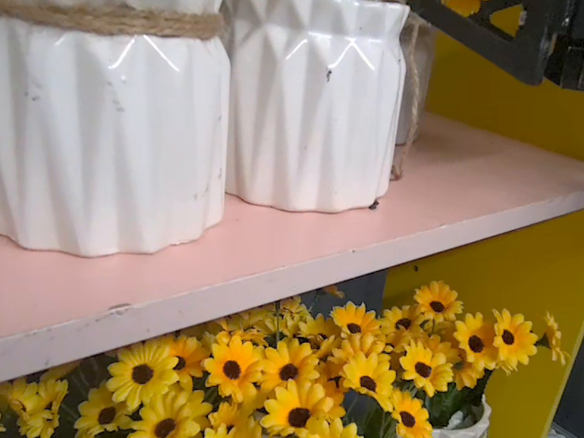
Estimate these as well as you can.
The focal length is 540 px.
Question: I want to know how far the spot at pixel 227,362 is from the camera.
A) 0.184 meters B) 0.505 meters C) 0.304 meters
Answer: C) 0.304 meters

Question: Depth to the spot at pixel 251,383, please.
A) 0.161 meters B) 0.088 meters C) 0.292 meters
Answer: C) 0.292 meters

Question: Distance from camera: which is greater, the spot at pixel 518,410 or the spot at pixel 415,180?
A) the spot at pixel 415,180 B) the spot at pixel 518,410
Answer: B) the spot at pixel 518,410

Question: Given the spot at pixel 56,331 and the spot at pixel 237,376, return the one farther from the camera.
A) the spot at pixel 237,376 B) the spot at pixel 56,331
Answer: A) the spot at pixel 237,376

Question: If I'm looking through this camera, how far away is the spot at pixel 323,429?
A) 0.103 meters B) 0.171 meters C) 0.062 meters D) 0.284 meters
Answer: D) 0.284 meters

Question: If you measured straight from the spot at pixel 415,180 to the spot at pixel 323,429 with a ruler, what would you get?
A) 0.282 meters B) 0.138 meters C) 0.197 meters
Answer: B) 0.138 meters

